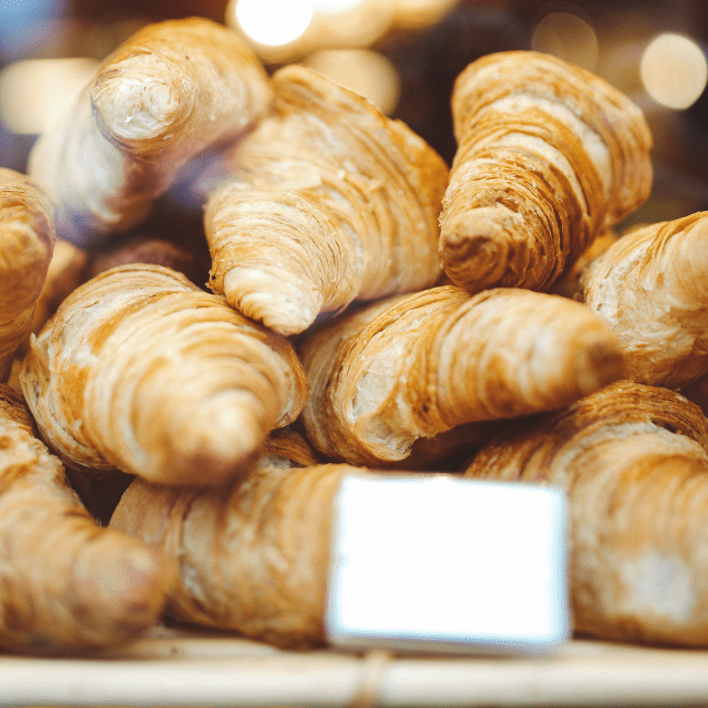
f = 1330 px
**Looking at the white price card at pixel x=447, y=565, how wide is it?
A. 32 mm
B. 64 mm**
B

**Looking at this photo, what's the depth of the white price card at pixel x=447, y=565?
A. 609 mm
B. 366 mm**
B

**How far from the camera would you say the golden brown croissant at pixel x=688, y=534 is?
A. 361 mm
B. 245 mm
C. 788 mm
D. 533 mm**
A

